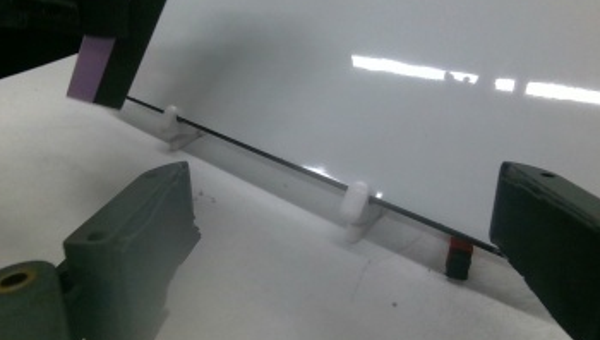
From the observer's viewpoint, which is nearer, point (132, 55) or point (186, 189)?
point (186, 189)

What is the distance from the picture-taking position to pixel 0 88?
433mm

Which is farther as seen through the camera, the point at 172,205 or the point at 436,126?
the point at 436,126

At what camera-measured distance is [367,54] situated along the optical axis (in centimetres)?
20.8

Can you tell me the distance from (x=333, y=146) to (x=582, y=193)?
143 mm

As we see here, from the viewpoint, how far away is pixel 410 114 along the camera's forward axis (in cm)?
19.3

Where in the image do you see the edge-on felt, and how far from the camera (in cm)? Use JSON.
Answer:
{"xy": [139, 21], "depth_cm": 17.2}

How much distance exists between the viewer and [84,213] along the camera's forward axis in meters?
0.252

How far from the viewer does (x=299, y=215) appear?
0.232m

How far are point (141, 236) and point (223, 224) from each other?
0.163 metres

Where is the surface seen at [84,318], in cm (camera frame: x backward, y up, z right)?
(-6.7, -2.6, -3.8)

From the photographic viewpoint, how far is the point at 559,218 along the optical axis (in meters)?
0.075

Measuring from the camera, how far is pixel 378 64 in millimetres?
205

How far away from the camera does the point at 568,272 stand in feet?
0.242

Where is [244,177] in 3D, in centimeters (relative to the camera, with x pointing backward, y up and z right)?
(-26.5, -0.5, -3.9)

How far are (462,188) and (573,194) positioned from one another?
0.102 meters

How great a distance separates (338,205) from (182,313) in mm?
107

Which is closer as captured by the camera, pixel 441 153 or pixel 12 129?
pixel 441 153
